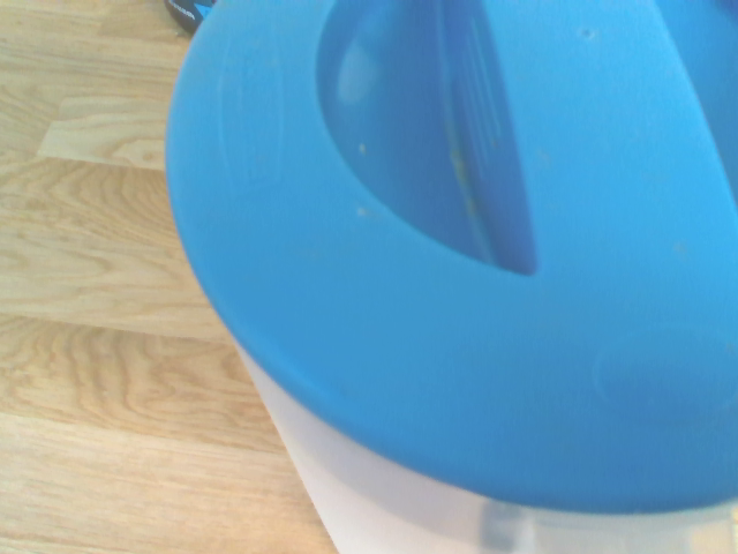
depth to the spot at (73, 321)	40.8 cm.
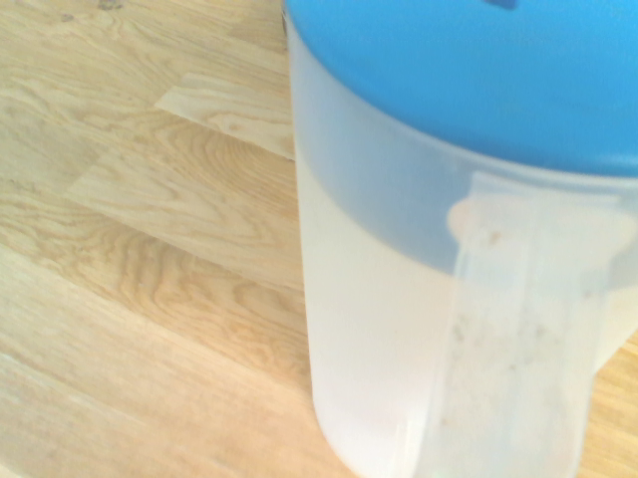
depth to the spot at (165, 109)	52.3 cm.
